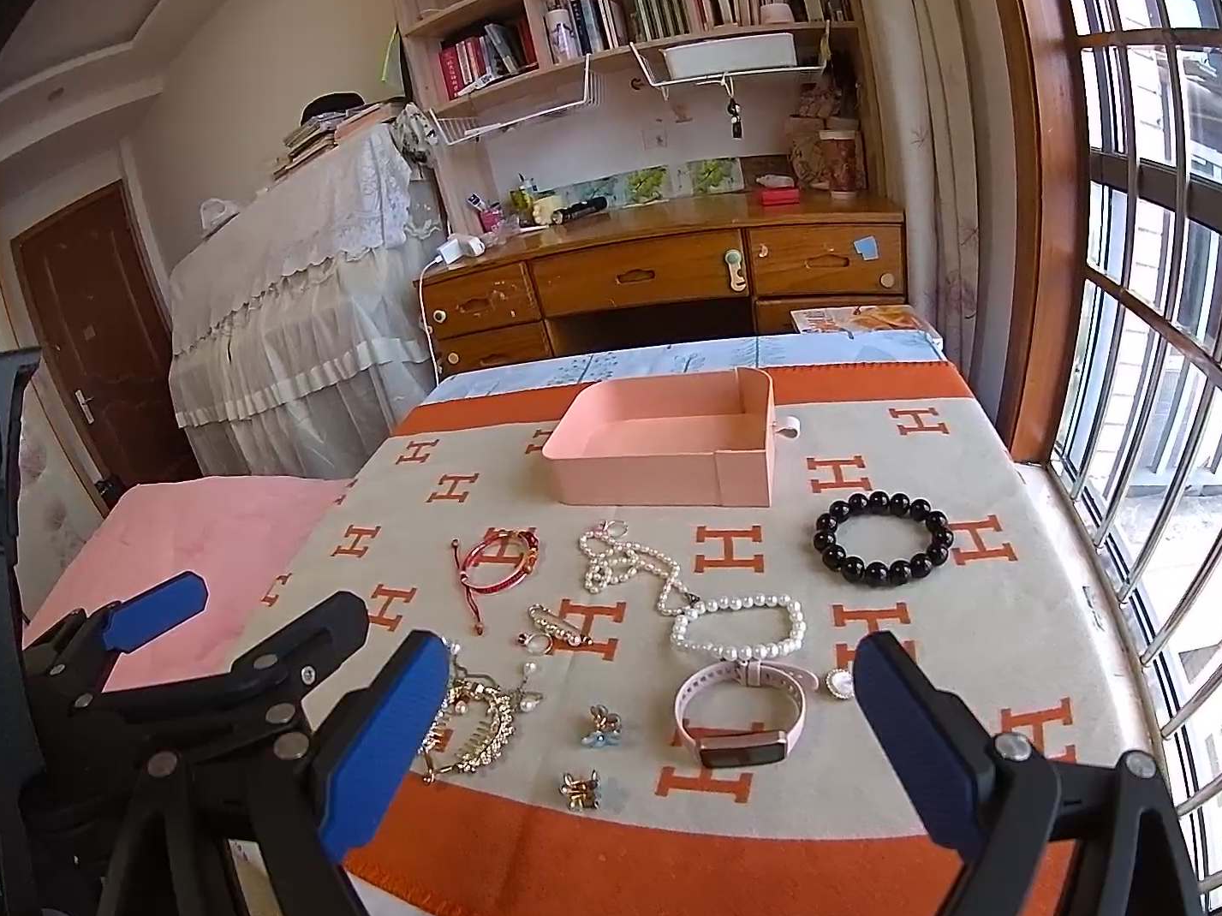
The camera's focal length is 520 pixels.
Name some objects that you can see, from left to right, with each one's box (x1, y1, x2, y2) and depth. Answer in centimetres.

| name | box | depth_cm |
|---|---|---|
| wooden desk | [420, 193, 906, 375] | 105.1 |
| pink tray | [543, 368, 774, 507] | 45.9 |
| small hair claw clip | [560, 770, 600, 812] | 22.4 |
| pearl necklace | [578, 520, 700, 618] | 36.1 |
| small hair claw clip | [581, 705, 623, 748] | 25.8 |
| black bead bracelet | [813, 491, 953, 587] | 30.1 |

